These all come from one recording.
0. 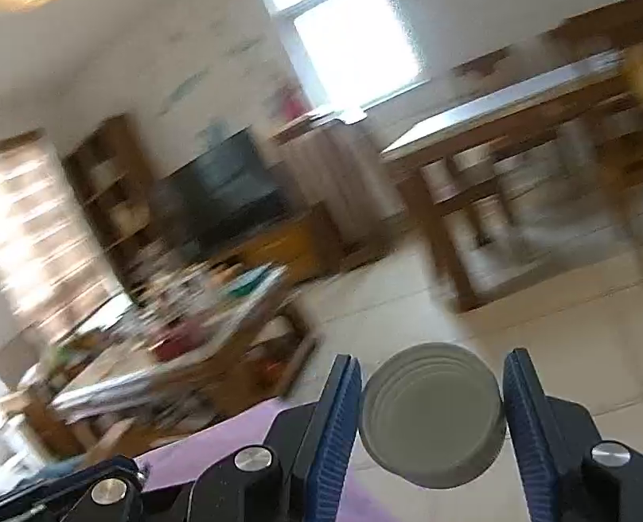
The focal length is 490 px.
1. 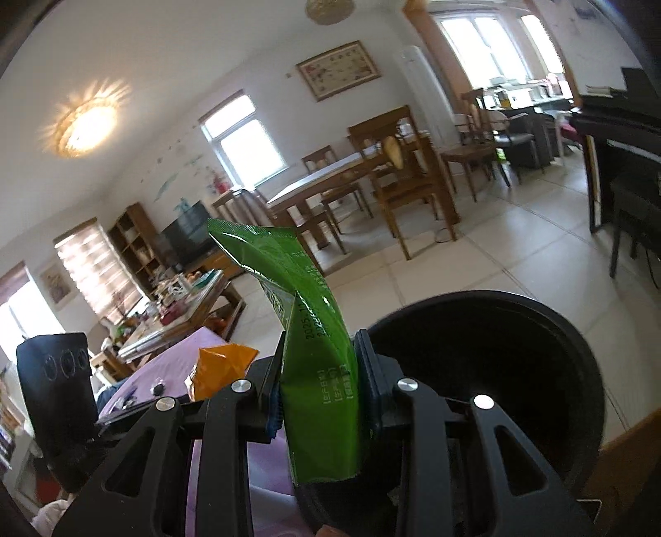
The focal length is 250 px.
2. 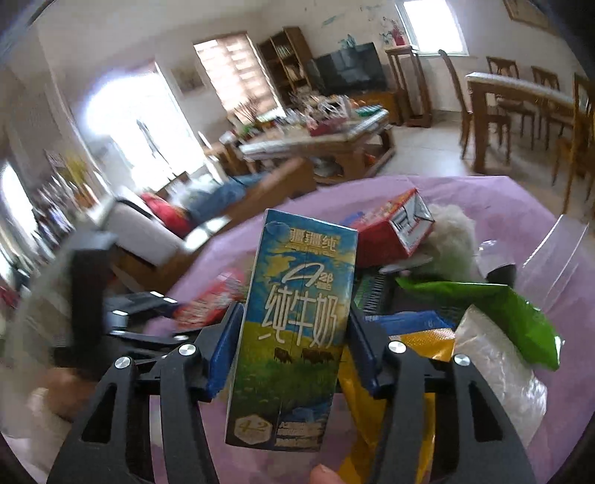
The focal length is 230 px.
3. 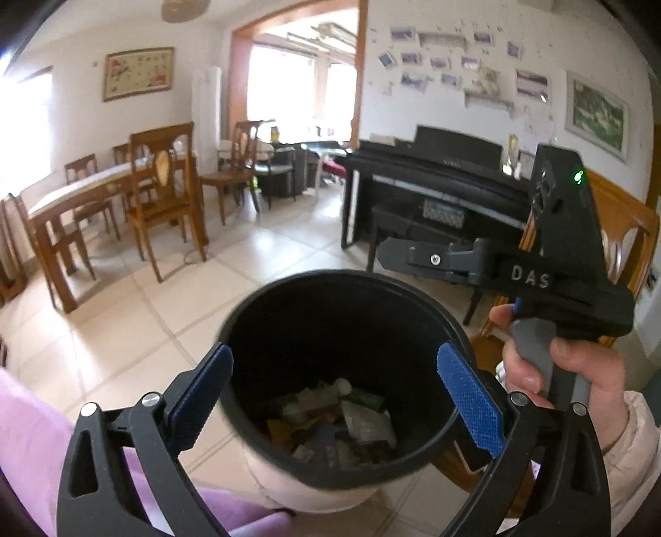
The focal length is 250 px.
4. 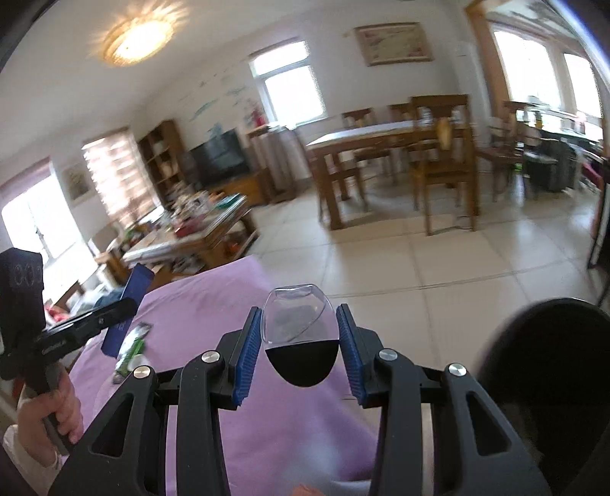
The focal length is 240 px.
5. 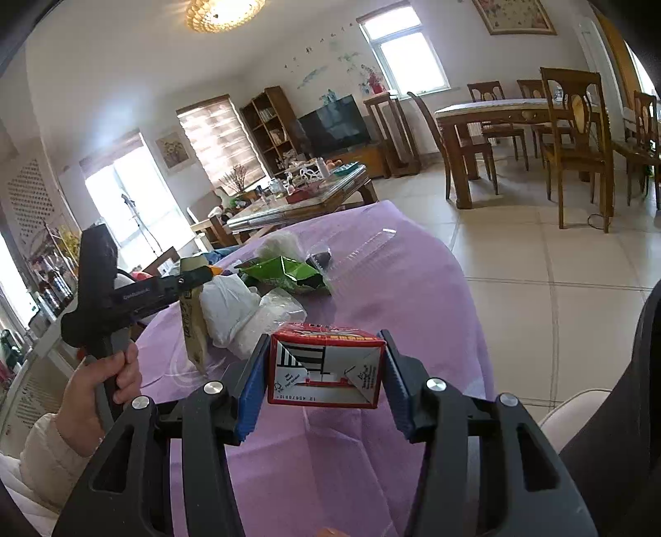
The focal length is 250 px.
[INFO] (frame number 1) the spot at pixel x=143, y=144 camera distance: 9.9 ft
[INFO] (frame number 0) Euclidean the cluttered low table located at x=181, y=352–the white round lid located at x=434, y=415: 7.0 ft
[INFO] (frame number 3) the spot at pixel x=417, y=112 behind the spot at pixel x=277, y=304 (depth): 4.2 ft
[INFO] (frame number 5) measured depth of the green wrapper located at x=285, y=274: 1.0 ft
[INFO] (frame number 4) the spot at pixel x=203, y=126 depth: 11.0 ft
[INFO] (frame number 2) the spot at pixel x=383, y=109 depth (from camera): 5.6 ft
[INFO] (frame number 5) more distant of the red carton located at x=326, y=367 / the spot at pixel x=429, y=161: the spot at pixel x=429, y=161
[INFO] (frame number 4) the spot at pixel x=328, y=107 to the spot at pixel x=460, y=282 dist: 9.3 ft
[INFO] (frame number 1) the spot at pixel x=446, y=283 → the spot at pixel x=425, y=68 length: 9.0 ft
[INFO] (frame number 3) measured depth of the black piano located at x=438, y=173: 4.2 ft
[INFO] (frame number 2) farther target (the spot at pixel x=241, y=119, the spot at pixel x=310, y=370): the spot at pixel x=241, y=119
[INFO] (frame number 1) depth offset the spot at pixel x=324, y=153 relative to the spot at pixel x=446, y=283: 5.4 ft
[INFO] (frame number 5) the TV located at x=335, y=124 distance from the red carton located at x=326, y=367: 12.6 ft
